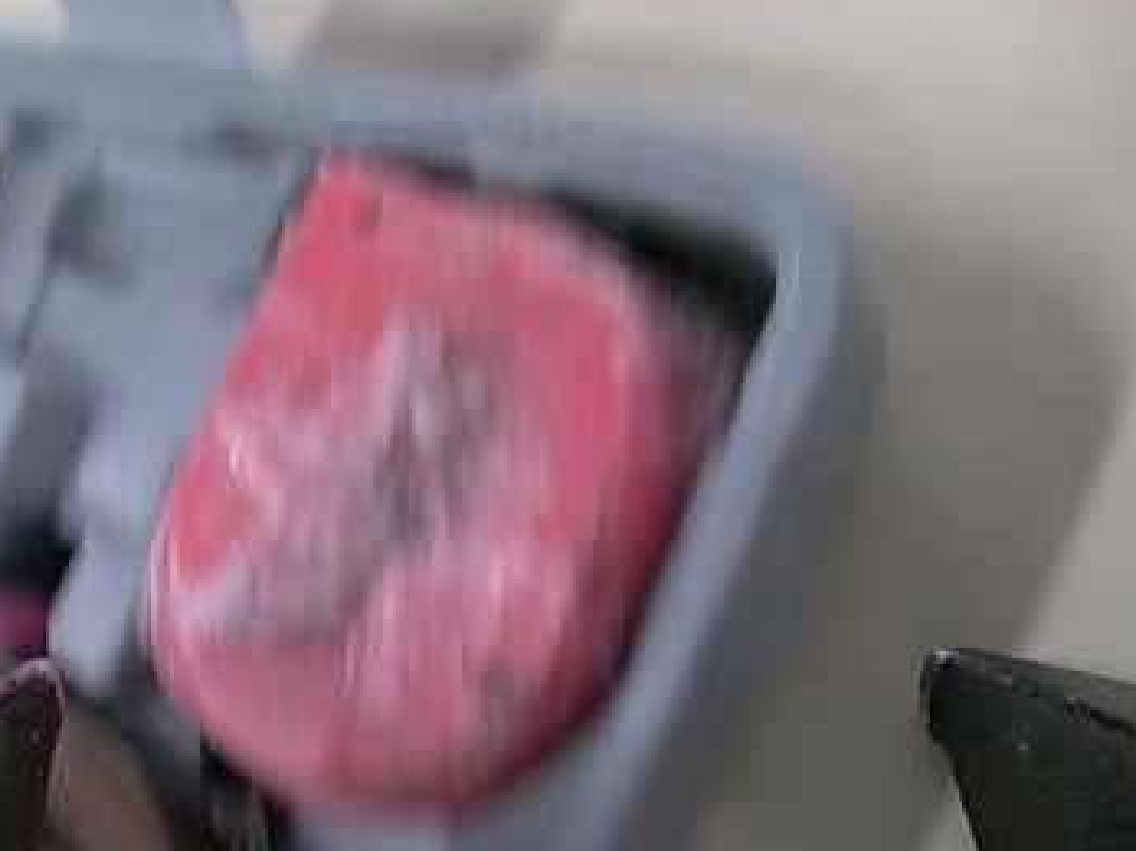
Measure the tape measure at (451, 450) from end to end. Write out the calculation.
Actual size ≈ 5.5 cm
Opposite edges: (293, 799), (559, 214)
Size in pixels = √((559 − 293)² + (799 − 214)²) = 643 px
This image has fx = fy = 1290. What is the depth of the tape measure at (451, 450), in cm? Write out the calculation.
Distance = focal length × actual size / size in pixels = 1290 × 5.5 / 643 = 11.0 cm
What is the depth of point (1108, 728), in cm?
7.7
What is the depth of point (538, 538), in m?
0.098
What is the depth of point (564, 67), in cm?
13.2
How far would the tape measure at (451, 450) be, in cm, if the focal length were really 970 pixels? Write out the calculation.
Distance = focal length × actual size / size in pixels = 970 × 5.5 / 643 = 8.3 cm
